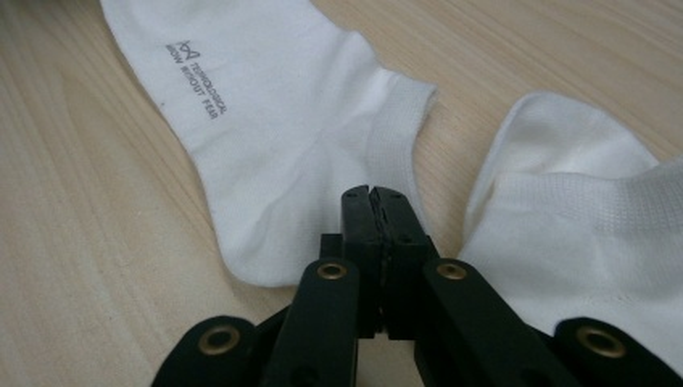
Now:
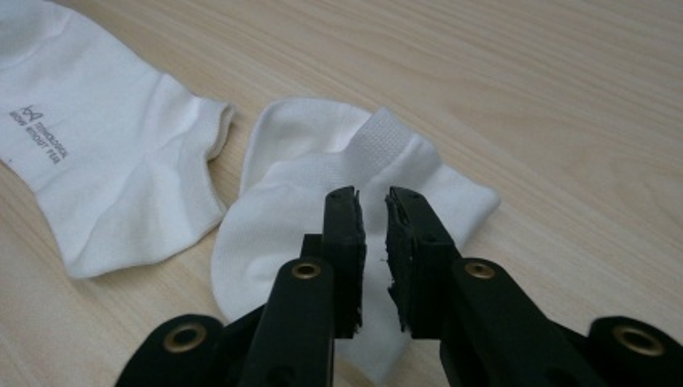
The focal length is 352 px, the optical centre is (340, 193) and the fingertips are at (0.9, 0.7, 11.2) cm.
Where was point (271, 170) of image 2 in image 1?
[507, 182]
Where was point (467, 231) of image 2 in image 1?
out of view
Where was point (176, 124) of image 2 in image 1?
[359, 100]
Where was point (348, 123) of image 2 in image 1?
[596, 136]
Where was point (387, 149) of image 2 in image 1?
out of view
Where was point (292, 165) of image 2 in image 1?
[544, 183]
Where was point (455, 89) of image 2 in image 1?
out of view
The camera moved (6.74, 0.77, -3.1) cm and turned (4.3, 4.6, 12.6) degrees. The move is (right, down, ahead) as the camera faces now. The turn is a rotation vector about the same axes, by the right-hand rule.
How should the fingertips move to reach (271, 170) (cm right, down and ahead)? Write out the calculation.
Match in image 1: (507, 182)
Lens distortion: small
With the camera's turn undone = (507, 182) rotated by (-4.3, -4.6, -12.6) degrees = (470, 176)
Disparity in x = 470 - 271 = 199 px
Pixels from centre = 470 - 340 = 130 px
Depth = (focal length * move right - pixels from centre * move ahead) / disparity = (352 * 6.74 - 130 * (-3.1)) / 199 = (2372.48 - (-403)) / 199 = 2775.48 / 199 = 13.9 cm
Right of the camera = (x - centre x) * depth / focal length = (271 - 340) * 13.9 / 352 = -2.7 cm
Down from the camera = (y - centre y) * depth / focal length = (170 - 193) * 13.9 / 352 = -0.9 cm
Offset = (right, down, depth) - fingertips = (-2.7, -0.9, 13.9) - (0.9, 0.7, 11.2) = (-3.6, -1.6, 2.7) cm
If I closed now, would that point be between the fingertips? no
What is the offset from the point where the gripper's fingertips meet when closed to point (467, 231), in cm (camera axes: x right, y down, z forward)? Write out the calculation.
Match in image 1: out of view, so can't triangulate
Depth by eye ~ 11.5 cm
Right of the camera = (x - centre x) * depth / focal length = (467 - 340) * 11.5 / 352 = 4.1 cm
Down from the camera = (y - centre y) * depth / focal length = (231 - 193) * 11.5 / 352 = 1.2 cm
Offset = (right, down, depth) - fingertips = (4.1, 1.2, 11.5) - (0.9, 0.7, 11.2) = (3.2, 0.5, 0.3) cm
If I closed now, would that point be between the fingertips? maybe
